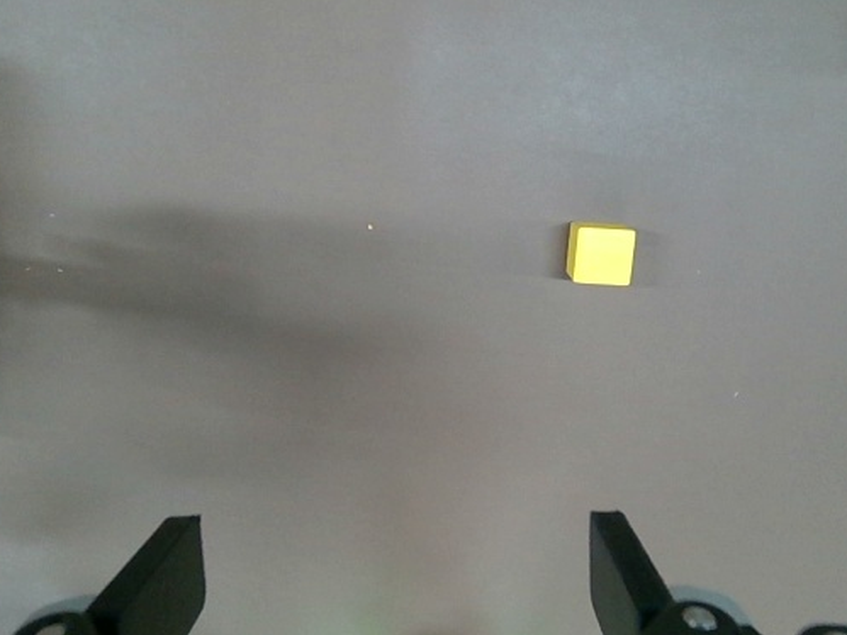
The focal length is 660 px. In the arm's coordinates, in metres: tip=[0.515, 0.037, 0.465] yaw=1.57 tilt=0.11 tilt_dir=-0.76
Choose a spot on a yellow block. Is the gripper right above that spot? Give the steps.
Yellow block: pixel (600, 248)
Spot straight below the gripper: (462, 251)
Error right in the image: about 0.121 m
Error up in the image: about 0.009 m
Image right, in the arm's axes = (cos(yaw), sin(yaw)) = (cos(1.57), sin(1.57)) = (0.001, 1.000)
Image up, in the arm's axes = (-sin(yaw), cos(yaw)) = (-1.000, 0.001)
Move = error right * image right + error up * image up = 0.121 * (0.001, 1.000) + 0.009 * (-1.000, 0.001) = (-0.009, 0.121) m
New position = tip + move = (0.515, 0.037) + (-0.009, 0.121) = (0.506, 0.158) m
Length of the move = sqrt((-0.009)^2 + 0.121^2) = 0.121 m
Lined up (within 0.02 m)? 0.121 >= 0.02, so no
